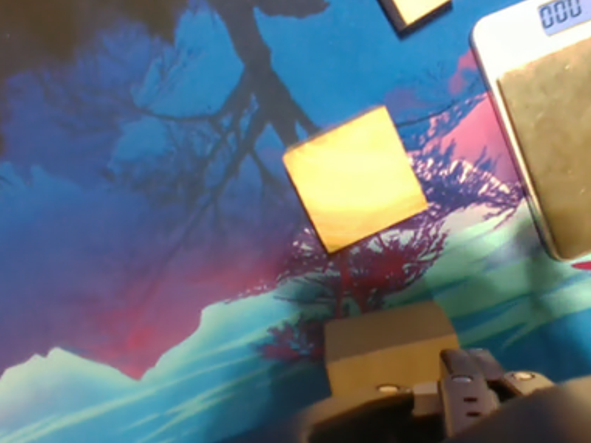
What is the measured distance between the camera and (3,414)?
0.372 m

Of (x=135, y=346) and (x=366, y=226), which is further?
(x=135, y=346)

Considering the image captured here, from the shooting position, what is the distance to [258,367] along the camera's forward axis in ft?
1.194

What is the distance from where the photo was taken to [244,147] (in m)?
0.347

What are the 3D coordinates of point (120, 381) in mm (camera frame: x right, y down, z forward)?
(-89, 81, 368)

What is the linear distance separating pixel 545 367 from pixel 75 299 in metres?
0.243

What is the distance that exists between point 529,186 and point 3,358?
27.6cm

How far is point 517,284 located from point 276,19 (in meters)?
0.179

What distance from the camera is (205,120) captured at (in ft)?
1.134

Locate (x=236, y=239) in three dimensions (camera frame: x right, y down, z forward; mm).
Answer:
(-29, 9, 354)

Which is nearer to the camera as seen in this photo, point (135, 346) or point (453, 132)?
point (453, 132)

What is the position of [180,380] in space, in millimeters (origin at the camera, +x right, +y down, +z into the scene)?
(-58, 81, 367)

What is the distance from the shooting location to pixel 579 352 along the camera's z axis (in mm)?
358

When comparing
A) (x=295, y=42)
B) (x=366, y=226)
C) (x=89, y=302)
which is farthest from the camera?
(x=89, y=302)

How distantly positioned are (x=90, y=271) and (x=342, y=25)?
17.4cm

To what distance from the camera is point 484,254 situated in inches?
13.83

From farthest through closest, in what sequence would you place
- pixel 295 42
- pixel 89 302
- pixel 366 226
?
pixel 89 302 → pixel 295 42 → pixel 366 226

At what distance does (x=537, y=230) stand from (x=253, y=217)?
14.3cm

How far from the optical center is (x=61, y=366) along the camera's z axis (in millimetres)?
367

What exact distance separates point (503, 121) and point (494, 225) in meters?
0.053

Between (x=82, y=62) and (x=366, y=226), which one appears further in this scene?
(x=82, y=62)

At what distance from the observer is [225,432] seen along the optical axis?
37.0 cm

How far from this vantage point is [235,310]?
1.181ft
